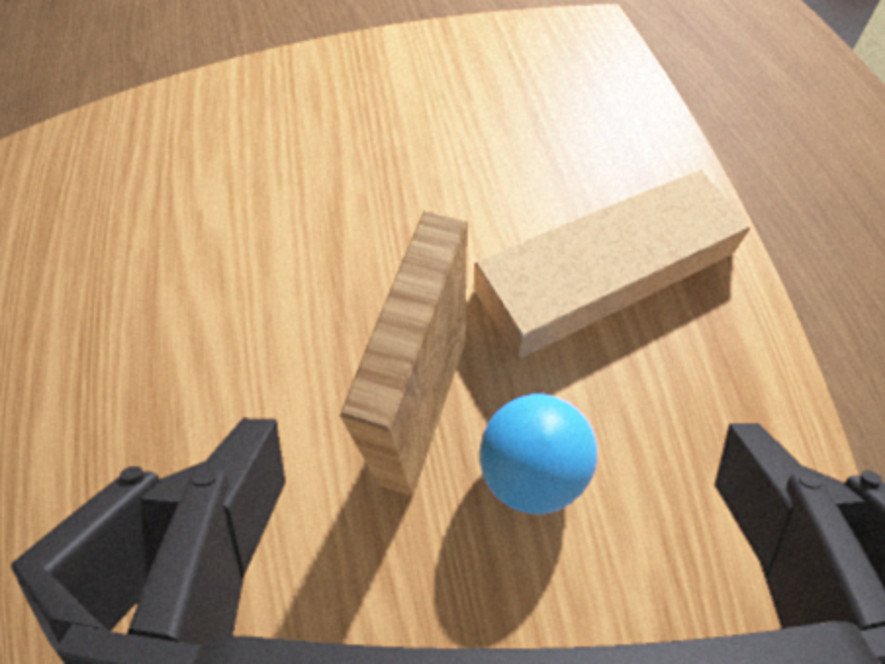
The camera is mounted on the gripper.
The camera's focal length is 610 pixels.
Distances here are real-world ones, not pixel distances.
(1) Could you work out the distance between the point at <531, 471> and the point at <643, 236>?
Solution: 11 cm
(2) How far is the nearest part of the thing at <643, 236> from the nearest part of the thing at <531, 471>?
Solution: 2 cm
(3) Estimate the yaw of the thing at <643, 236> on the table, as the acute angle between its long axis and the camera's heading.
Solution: 65 deg
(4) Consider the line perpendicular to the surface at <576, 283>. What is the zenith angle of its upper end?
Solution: 0 deg
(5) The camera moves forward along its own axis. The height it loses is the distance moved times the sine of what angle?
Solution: 63 deg
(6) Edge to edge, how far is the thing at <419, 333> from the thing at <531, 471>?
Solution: 2 cm
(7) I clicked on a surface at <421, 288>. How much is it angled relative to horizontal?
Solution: 0 deg
